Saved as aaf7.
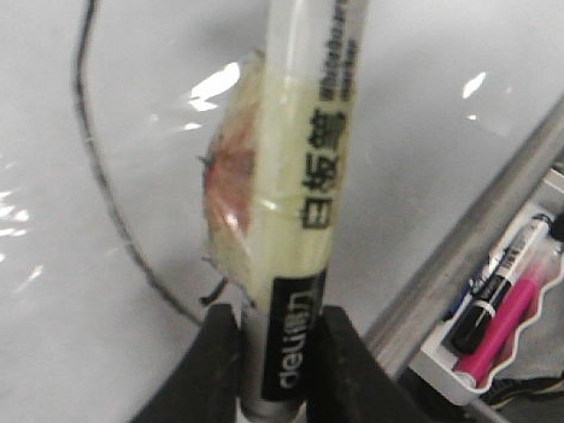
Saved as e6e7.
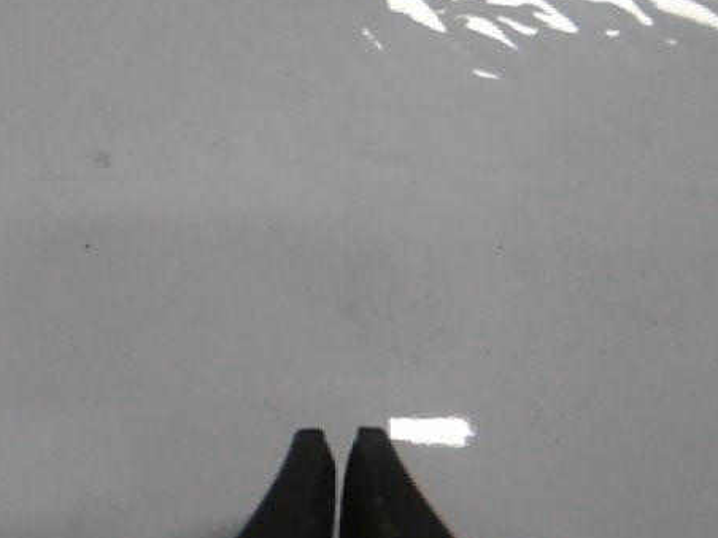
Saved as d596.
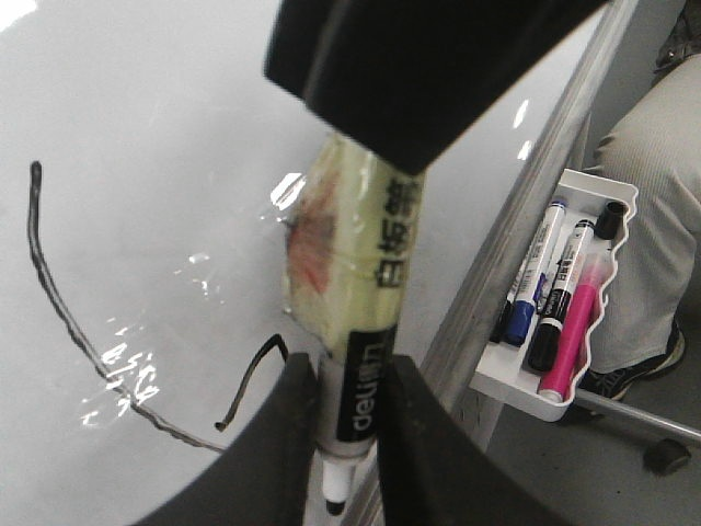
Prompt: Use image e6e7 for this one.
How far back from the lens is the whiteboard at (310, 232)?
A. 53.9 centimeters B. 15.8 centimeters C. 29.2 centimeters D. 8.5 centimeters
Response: B

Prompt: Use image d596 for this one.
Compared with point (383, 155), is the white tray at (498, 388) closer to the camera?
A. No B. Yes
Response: A

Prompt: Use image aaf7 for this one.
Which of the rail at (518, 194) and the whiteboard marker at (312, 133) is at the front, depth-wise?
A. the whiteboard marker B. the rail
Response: A

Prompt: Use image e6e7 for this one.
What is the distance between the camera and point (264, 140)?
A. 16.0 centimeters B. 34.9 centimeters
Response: A

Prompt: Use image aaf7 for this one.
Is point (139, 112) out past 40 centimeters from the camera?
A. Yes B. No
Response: B

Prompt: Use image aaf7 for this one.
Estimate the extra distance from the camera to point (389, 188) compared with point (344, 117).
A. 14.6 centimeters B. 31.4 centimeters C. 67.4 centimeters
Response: A

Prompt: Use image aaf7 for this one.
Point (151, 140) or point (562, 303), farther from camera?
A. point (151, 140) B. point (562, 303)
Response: B

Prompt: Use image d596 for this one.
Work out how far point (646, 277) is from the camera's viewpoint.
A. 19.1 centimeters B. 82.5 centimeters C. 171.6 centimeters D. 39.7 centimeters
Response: B

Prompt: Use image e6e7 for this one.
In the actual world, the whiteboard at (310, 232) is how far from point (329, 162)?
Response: 1.5 centimeters

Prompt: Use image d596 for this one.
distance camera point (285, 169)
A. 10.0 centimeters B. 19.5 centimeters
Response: B

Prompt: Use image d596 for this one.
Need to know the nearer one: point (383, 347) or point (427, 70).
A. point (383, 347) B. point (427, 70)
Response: B

